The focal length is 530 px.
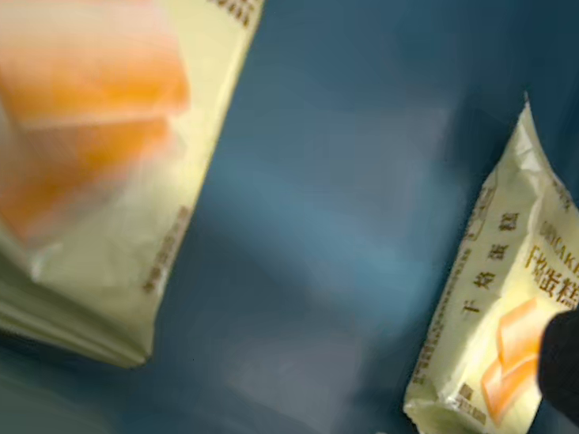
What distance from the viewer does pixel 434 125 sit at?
0.127 metres

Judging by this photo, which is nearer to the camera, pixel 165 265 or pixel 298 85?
pixel 165 265

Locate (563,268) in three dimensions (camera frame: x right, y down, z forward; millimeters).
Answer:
(66, 13, 131)

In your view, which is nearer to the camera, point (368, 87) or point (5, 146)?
point (5, 146)

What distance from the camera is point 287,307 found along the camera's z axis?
0.334 feet

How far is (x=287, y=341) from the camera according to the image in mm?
102

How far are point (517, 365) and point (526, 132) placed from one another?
51mm

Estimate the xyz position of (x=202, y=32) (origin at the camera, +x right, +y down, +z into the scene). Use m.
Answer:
(-0.011, -0.021, 0.072)

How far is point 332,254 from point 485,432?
58 millimetres

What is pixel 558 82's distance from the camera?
159 millimetres

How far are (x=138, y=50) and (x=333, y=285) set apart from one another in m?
0.060

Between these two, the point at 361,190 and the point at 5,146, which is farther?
the point at 361,190

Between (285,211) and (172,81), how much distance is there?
3.8 centimetres

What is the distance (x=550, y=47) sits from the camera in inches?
6.14

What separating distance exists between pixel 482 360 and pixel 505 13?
81 millimetres

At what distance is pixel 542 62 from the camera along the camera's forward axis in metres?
0.154

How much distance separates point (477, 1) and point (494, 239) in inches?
2.06

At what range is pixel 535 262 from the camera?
12.3 centimetres

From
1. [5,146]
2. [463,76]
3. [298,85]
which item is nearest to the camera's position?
[5,146]

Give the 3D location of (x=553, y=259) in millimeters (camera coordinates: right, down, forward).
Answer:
(62, 10, 127)

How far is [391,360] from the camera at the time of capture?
0.120m

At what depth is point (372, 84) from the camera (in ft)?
0.373

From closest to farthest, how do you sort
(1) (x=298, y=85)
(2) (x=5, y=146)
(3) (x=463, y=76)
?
(2) (x=5, y=146)
(1) (x=298, y=85)
(3) (x=463, y=76)
